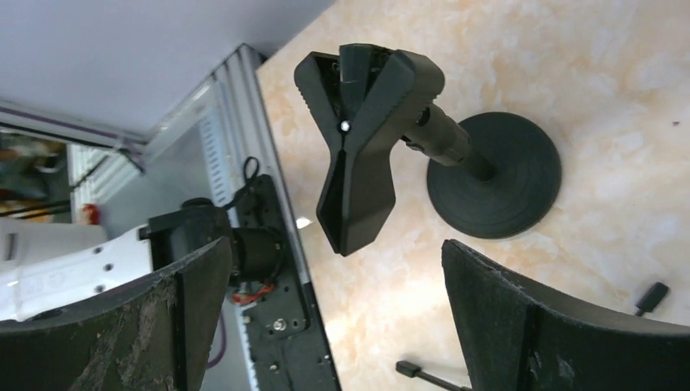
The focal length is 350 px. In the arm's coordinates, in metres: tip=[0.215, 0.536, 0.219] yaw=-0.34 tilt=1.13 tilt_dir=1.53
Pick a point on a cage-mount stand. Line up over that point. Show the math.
Cage-mount stand: at (369, 89)
Where the gripper would land: (335, 246)
Gap right in the picture ≈ 0.031 m
Gap up in the picture ≈ 0.051 m
Picture right, in the arm's axes = (cos(yaw), sin(yaw)) = (cos(-0.34), sin(-0.34)) = (0.943, -0.333)
Picture up, in the arm's axes = (-sin(yaw), cos(yaw)) = (0.333, 0.943)
Move = gap right × picture right + gap up × picture up = 0.031 × (0.943, -0.333) + 0.051 × (0.333, 0.943) = (0.046, 0.038) m
Goal = tip + move = (0.215, 0.536) + (0.046, 0.038) = (0.261, 0.574) m
Length of the move = √(0.046² + 0.038²) = 0.060 m
Lined up before moving (within 0.02 m)? 0.060 ≥ 0.02, so no
